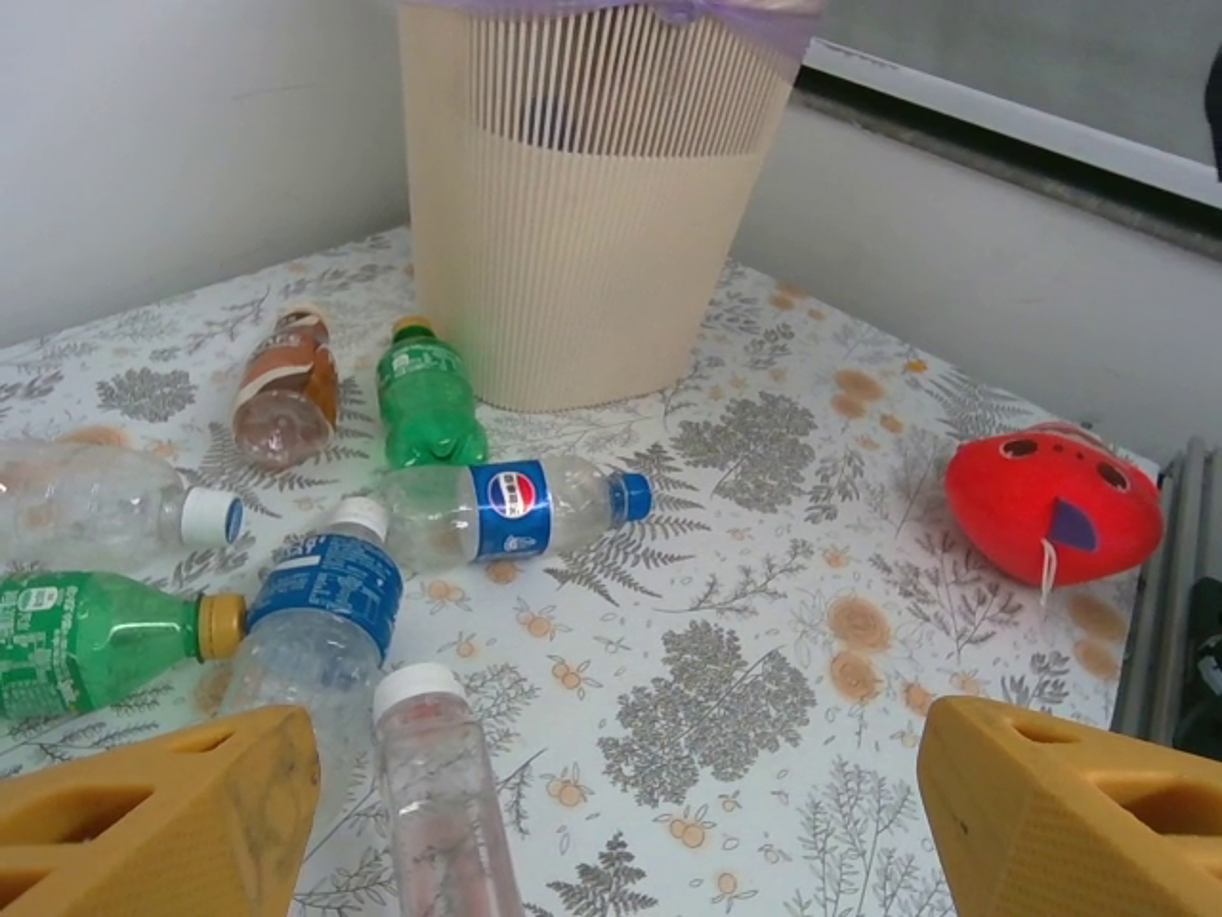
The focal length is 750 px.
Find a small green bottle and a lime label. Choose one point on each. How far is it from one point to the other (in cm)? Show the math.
Small green bottle: at (426, 400), depth: about 45.9 cm
Lime label: at (41, 682), depth: about 30.7 cm
Gap in the image plane: about 17.8 cm
Depth gap = 45.9 - 30.7 = 15.2 cm
Distance = sqrt(gap in the image plane^2 + depth gap^2) = sqrt(17.8^2 + 15.2^2) = 23.4 cm
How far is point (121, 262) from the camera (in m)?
0.595
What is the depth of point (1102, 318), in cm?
76.5
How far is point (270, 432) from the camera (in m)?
0.447
